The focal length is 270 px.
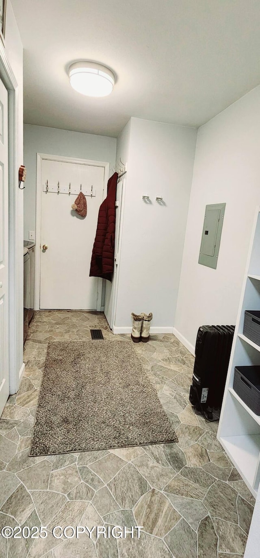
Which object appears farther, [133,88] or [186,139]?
[186,139]

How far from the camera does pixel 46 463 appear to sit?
1472 mm

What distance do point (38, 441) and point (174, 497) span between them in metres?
0.83

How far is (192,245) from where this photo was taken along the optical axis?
300 cm

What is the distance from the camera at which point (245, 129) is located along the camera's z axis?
6.90 feet

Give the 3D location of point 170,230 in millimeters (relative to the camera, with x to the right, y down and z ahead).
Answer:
(476, -572, 3129)

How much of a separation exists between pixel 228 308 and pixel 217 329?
0.40 meters

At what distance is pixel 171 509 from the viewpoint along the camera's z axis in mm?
1283

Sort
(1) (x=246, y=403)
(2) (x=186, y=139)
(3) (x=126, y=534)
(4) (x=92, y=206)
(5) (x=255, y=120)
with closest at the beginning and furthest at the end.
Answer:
(3) (x=126, y=534), (1) (x=246, y=403), (5) (x=255, y=120), (2) (x=186, y=139), (4) (x=92, y=206)

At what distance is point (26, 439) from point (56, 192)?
2886 millimetres

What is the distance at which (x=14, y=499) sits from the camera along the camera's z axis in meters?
1.26

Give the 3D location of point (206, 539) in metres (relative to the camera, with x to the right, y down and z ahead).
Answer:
(0.34, 1.15, 1.18)

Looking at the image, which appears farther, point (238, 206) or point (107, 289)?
point (107, 289)

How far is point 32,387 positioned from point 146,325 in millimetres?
1419

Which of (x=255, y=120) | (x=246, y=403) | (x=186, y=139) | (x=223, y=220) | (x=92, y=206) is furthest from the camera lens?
(x=92, y=206)

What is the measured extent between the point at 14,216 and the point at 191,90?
5.66 ft

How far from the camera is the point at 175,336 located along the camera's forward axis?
333cm

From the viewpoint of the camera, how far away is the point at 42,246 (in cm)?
362

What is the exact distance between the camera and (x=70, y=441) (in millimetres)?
1617

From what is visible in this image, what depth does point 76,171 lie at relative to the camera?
11.6 ft

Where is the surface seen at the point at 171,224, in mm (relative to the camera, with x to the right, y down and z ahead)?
(483, -636, 3115)

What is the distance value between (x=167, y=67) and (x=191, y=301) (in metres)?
2.10

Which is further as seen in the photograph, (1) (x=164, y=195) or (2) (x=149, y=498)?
(1) (x=164, y=195)
